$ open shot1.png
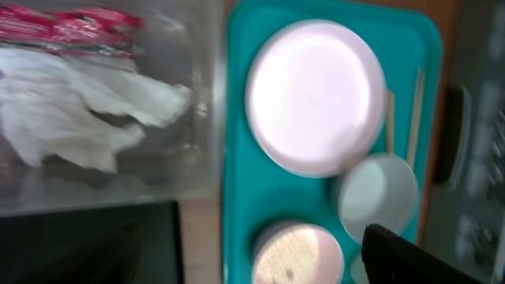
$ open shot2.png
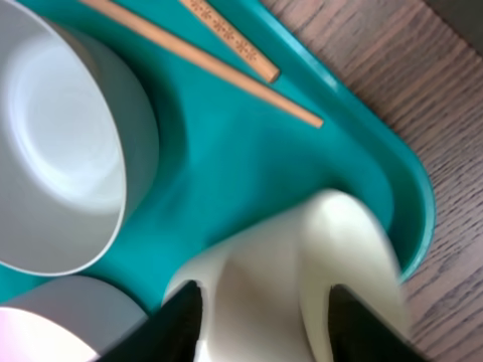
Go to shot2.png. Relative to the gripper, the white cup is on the left.
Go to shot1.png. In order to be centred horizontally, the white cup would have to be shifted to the left.
